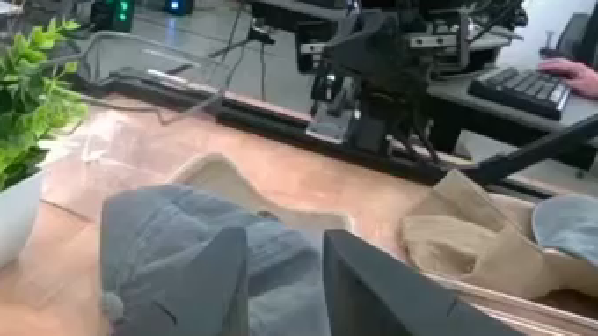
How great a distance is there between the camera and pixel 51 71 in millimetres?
348

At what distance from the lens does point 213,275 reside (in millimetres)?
84

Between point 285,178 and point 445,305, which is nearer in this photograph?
point 445,305

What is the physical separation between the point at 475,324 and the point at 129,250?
27.7 centimetres

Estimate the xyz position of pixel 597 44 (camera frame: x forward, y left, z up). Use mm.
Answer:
(4714, -2301, 967)

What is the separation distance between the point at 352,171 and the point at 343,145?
5.4 cm

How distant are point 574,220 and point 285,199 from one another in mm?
275

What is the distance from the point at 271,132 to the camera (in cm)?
78.3

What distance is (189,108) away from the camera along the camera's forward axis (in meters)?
0.791

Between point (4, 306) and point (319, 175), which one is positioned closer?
point (4, 306)

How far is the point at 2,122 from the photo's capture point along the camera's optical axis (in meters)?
0.314

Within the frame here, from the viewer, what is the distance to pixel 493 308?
0.479 meters

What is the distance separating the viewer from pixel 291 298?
32.2 cm

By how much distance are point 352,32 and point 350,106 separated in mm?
284

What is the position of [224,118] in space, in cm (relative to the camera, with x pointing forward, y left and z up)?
(79.1, 10.6, 6.9)

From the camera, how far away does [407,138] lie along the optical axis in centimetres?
80.8

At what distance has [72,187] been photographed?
1.657 ft

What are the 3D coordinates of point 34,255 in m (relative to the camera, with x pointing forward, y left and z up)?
(0.395, 0.192, -0.064)

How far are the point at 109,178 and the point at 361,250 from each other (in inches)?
19.09

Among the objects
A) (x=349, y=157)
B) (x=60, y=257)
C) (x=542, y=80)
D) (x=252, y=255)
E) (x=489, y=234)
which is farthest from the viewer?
(x=542, y=80)

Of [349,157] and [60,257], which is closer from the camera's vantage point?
[60,257]

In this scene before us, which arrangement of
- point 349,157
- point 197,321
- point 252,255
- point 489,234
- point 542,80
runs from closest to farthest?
point 197,321, point 252,255, point 489,234, point 349,157, point 542,80
